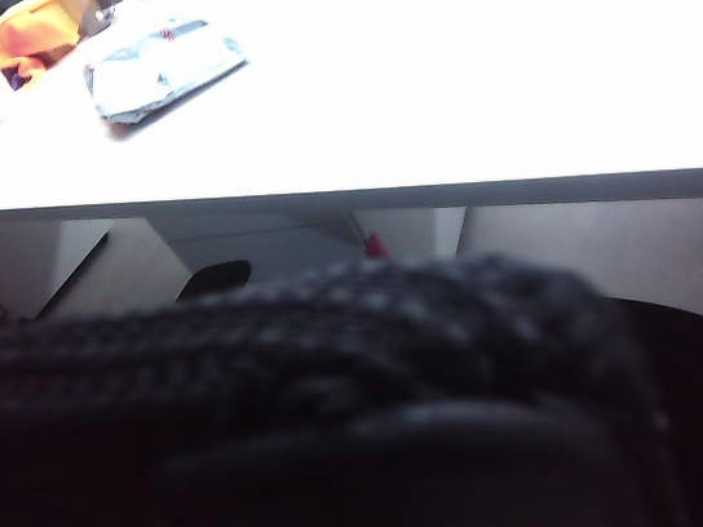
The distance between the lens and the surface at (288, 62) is 74.8 cm.
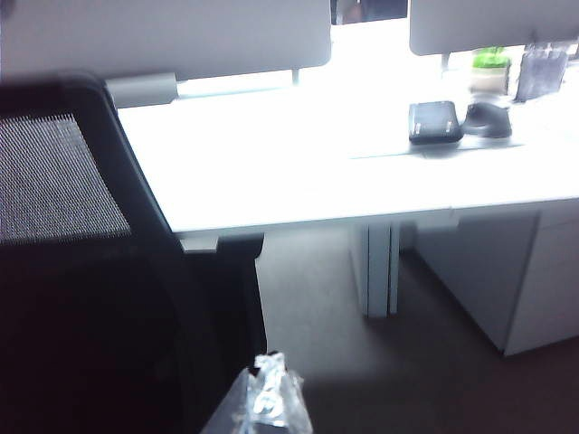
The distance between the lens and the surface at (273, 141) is 78.2 cm.
